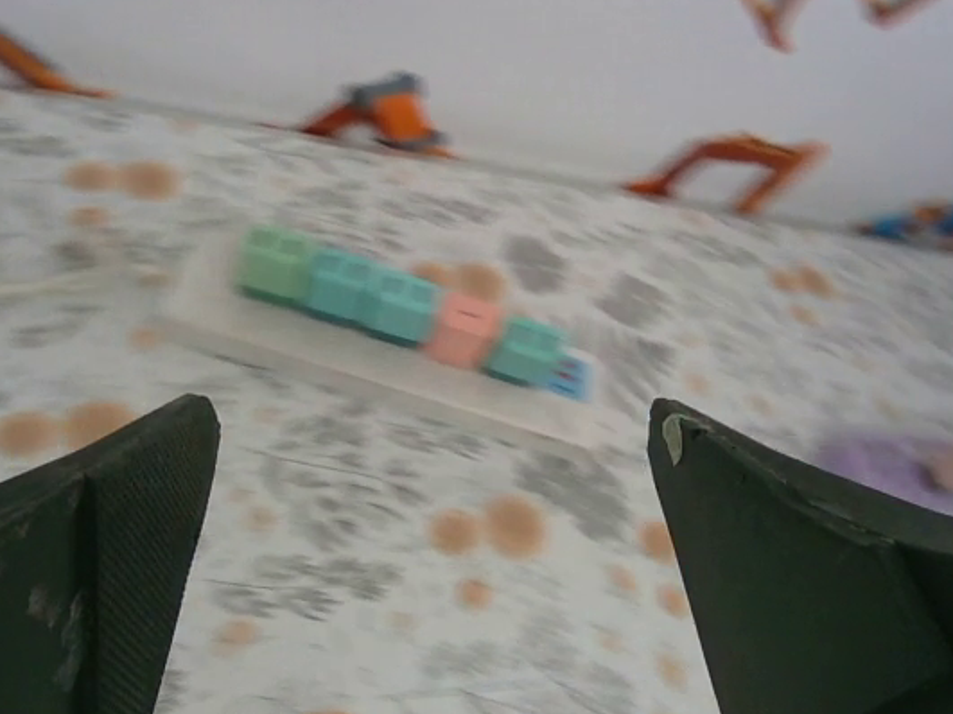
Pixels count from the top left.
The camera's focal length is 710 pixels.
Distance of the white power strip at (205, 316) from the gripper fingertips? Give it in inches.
approx. 13.1 in
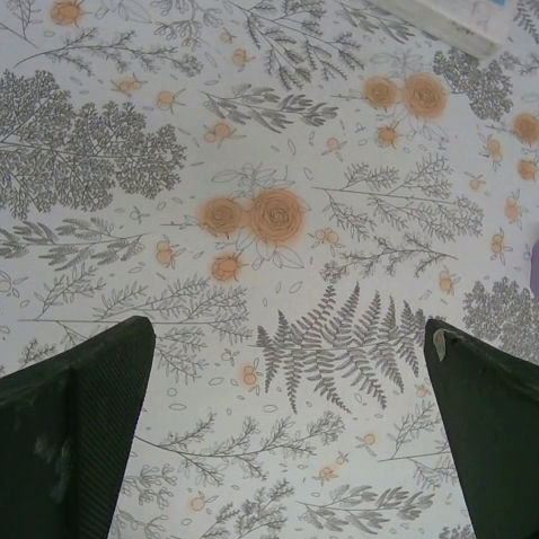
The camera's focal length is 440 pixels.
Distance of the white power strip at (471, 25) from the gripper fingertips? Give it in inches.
approx. 13.7 in
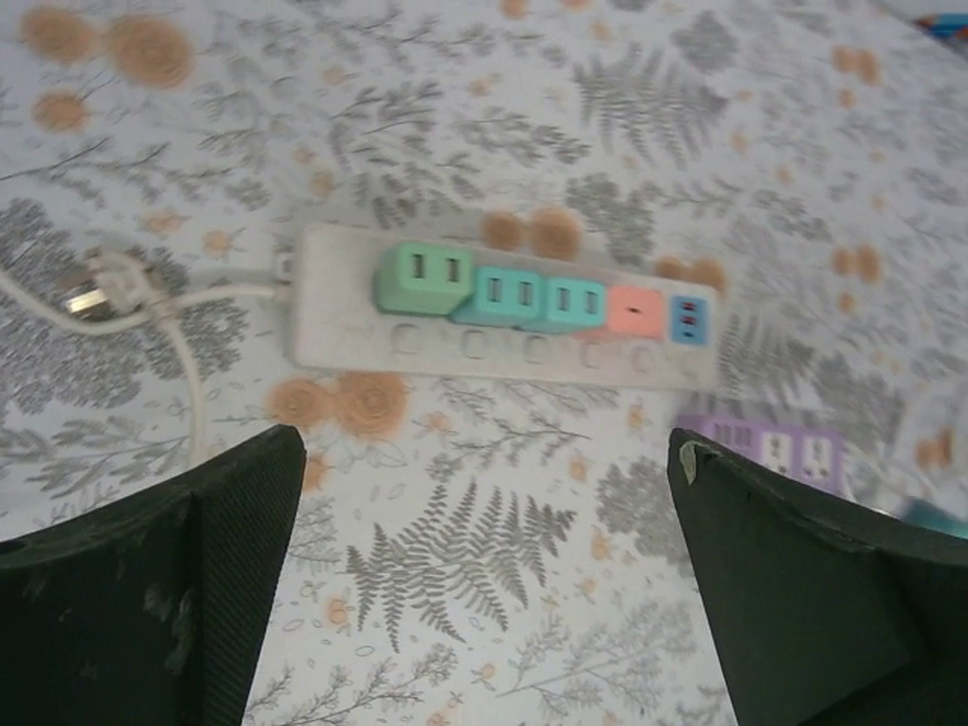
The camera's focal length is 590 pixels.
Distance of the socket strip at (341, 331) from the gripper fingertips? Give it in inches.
approx. 7.4 in
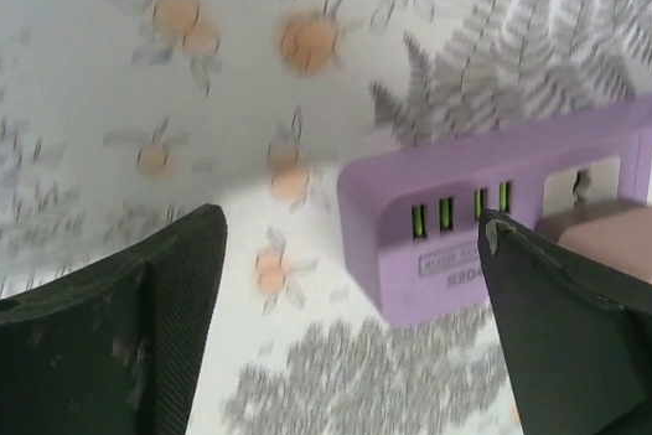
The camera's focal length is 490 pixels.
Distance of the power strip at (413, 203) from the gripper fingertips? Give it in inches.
approx. 0.8 in
